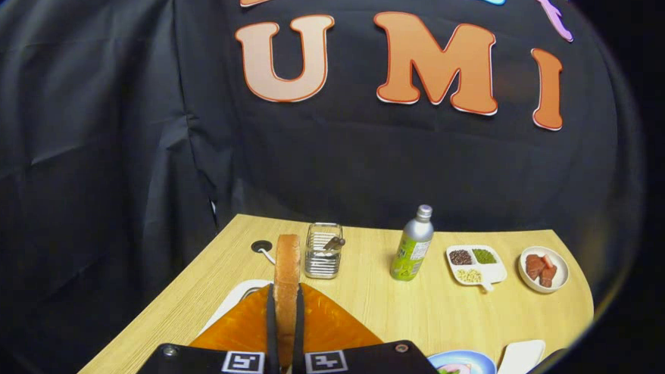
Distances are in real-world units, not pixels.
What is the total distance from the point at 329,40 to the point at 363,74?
146 millimetres

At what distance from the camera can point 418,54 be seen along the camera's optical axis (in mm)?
549

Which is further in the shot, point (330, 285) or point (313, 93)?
point (313, 93)

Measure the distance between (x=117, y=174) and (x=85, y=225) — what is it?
0.21 metres

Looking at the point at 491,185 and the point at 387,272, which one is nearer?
the point at 387,272

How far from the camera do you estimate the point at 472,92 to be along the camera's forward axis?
56.4 cm

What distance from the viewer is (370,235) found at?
2.224 ft

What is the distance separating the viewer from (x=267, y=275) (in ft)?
1.62

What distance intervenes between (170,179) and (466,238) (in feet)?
3.19

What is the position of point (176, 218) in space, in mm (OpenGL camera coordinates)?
(-560, -135, -764)

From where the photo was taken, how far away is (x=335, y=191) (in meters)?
0.80

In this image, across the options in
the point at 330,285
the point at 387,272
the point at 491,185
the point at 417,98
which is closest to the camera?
the point at 330,285

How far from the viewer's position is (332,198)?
0.81 meters

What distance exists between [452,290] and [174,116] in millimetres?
983

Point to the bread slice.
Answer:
[287, 274]

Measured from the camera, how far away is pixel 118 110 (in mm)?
470

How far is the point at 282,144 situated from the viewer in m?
0.77

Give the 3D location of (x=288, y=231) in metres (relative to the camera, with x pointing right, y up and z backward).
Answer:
(-0.121, -0.143, -0.678)
